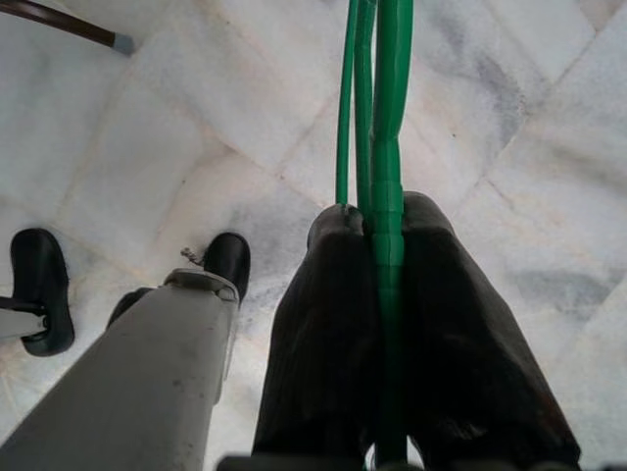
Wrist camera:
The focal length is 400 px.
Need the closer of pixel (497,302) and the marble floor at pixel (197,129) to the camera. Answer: pixel (497,302)
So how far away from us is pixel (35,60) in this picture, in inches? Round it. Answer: about 22 inches
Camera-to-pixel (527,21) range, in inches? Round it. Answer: about 25 inches
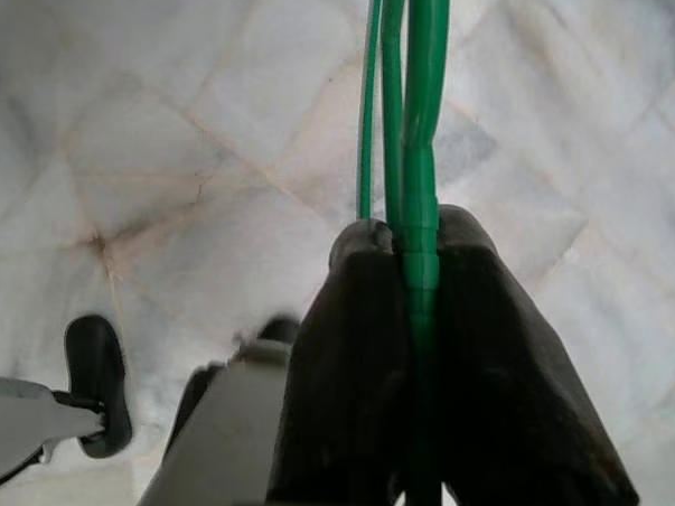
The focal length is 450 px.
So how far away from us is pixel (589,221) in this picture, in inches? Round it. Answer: about 26 inches
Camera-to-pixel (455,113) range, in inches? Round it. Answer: about 26 inches
